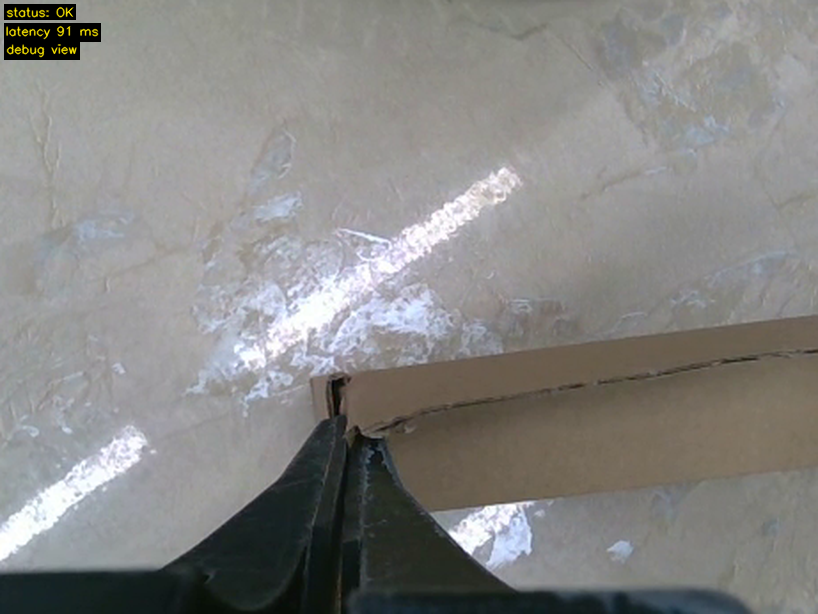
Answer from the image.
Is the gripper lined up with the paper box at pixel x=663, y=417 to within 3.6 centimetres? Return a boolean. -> false
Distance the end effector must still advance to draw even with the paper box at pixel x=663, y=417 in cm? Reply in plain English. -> Estimated 0.9 centimetres.
